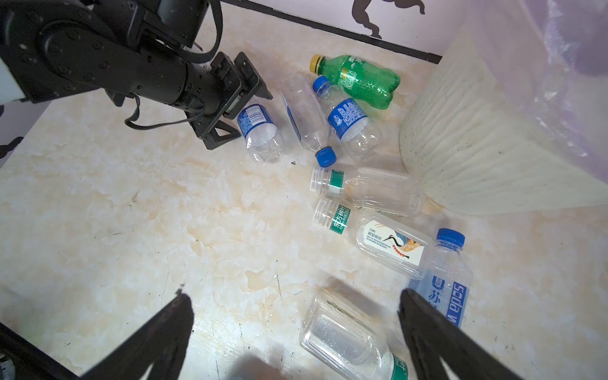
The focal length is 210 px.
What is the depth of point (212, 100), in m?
0.28
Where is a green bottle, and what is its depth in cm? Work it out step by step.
Pixel: (370, 83)
Edge pixels: (312, 57), (392, 92)
Size in pixels = √((392 - 312)² + (92 - 57)²) = 87 px
Real size ≈ 15.6 cm
Distance from the camera = focal length × real size / size in pixels = 210 × 15.6 / 87 = 37.7 cm
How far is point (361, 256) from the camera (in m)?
0.34
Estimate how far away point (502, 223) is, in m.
0.34
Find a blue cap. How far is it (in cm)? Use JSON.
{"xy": [448, 235], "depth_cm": 30.4}
